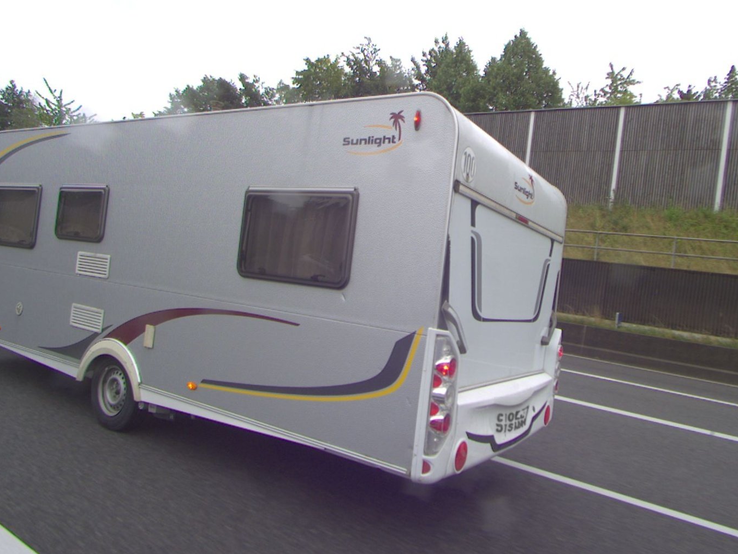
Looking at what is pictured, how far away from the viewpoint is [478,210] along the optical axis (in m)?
2.82

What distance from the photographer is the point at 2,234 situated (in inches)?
271

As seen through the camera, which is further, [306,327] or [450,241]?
[306,327]

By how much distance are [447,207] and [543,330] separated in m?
0.85

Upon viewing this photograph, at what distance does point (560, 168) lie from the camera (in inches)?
97.7

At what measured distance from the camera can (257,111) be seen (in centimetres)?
372

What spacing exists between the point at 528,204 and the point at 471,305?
59cm

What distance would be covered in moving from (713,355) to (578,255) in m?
14.5

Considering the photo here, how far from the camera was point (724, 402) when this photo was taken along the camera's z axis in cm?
1004

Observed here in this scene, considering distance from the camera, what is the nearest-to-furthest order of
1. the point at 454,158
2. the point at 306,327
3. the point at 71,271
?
the point at 454,158 < the point at 306,327 < the point at 71,271

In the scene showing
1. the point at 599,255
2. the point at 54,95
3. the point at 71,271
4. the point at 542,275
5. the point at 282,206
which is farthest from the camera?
the point at 54,95

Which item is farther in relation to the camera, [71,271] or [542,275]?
[71,271]

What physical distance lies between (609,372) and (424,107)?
163 centimetres

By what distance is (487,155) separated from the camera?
8.84 ft

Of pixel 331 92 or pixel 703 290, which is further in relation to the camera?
pixel 703 290

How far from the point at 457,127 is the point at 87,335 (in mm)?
3558

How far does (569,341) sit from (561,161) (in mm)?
813

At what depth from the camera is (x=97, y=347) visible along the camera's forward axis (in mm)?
4599

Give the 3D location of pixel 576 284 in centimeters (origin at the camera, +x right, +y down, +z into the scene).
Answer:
(96, 3, 241)

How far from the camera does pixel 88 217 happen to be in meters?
4.92

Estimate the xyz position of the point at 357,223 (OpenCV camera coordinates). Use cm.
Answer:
(-6, -30, 320)

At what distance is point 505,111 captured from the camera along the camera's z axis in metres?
2.72

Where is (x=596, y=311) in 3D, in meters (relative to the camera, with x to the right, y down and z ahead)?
(1.03, 0.15, 2.35)
